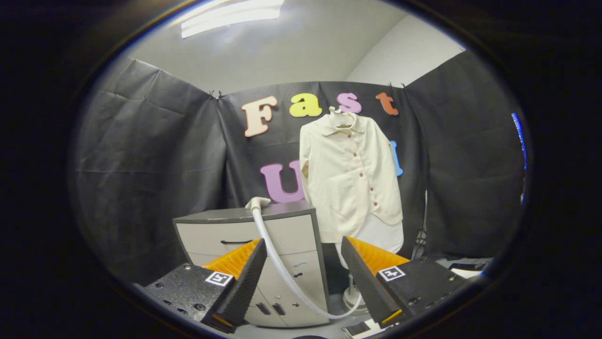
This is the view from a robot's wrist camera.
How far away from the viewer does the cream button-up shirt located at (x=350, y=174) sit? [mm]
605
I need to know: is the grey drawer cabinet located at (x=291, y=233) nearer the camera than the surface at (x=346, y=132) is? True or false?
true
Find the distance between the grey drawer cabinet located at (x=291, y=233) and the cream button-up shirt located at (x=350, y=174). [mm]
353
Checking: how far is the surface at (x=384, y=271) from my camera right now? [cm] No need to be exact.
7
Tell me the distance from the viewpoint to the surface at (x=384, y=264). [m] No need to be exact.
0.08
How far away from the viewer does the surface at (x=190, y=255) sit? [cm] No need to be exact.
37
